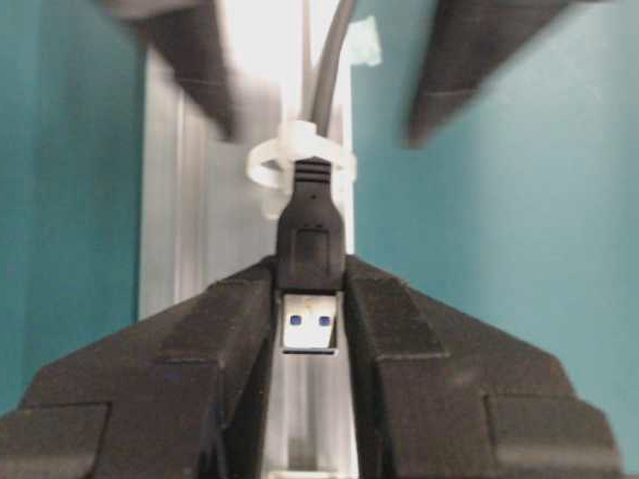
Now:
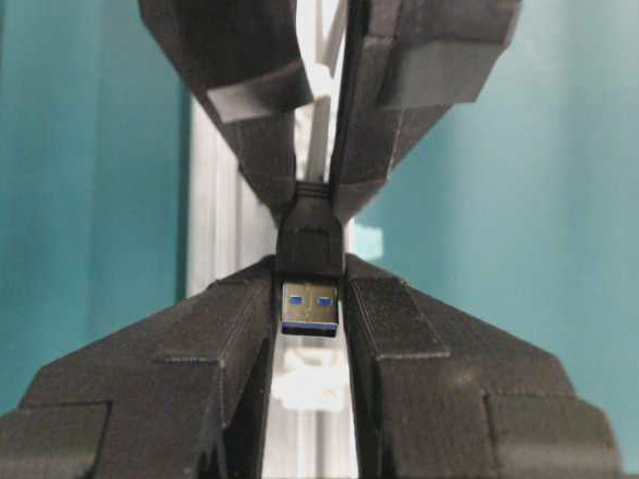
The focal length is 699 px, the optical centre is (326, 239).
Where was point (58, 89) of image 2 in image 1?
out of view
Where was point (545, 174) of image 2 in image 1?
[580, 227]
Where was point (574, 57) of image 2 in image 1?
[610, 80]
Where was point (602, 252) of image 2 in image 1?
out of view
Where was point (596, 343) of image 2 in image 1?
out of view
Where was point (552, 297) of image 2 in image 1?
[598, 383]
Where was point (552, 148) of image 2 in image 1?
[588, 193]
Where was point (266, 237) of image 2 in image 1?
hidden
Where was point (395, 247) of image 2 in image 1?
hidden
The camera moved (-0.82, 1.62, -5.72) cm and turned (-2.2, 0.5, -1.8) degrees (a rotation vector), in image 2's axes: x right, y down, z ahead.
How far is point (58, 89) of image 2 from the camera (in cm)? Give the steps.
Match in image 1: out of view, so can't triangulate
Depth by eye ≈ 28.8 cm
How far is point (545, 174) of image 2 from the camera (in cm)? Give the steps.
Match in image 1: (580, 227)
Lens distortion: small
Without the rotation = (580, 227) rotated by (2.2, -0.5, 1.8) degrees = (574, 208)
Shift in y = 208 − 174 = 34 px
Pixels from centre = 208 − 239 = -31 px
Depth = (focal length × move down − pixels from centre × move ahead) ÷ shift = (699 × 1.62 − (-31) × (-5.72)) ÷ 34 = (1132.38 − 177.32) ÷ 34 = 955.06 ÷ 34 = 28.1 cm
